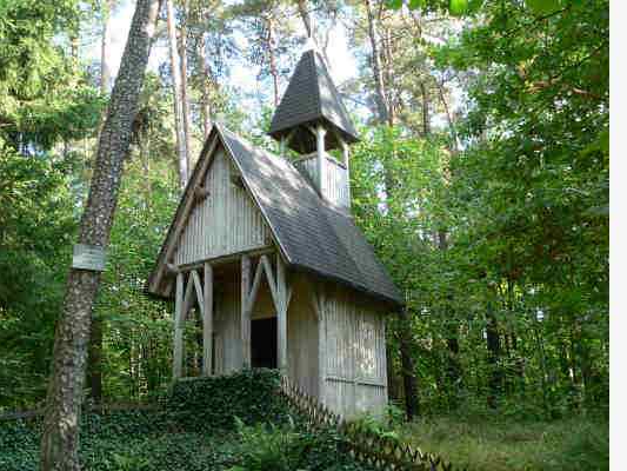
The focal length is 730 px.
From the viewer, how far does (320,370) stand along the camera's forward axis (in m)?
14.2

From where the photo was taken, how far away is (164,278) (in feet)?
52.6

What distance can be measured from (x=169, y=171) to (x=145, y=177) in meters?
1.91

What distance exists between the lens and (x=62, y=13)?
54.5 feet

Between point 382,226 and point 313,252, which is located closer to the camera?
point 313,252

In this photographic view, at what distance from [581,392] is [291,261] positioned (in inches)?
489

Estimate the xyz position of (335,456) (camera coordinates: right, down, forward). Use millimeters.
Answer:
(287, 2835, 9416)

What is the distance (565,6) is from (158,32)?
2277 cm

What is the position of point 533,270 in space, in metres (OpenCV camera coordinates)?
(2.76, 0.43, 9.24)

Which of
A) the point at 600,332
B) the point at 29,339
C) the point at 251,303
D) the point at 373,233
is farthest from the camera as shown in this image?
the point at 373,233

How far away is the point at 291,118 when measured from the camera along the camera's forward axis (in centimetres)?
1888

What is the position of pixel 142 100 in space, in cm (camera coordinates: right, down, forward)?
(-565, -446, 2411)

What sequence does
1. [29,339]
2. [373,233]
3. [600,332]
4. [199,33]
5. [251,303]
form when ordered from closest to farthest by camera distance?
[600,332], [251,303], [29,339], [373,233], [199,33]

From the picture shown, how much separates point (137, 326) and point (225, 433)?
9732mm

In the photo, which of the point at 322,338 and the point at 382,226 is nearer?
the point at 322,338

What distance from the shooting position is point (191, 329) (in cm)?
2215

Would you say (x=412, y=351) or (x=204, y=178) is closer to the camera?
(x=204, y=178)

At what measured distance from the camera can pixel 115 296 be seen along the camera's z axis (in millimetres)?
21910

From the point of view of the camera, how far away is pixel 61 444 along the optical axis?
7.97 meters

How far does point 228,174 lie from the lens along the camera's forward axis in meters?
15.0

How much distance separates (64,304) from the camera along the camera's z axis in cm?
834

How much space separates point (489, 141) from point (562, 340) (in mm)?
12795

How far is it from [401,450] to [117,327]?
15278 mm
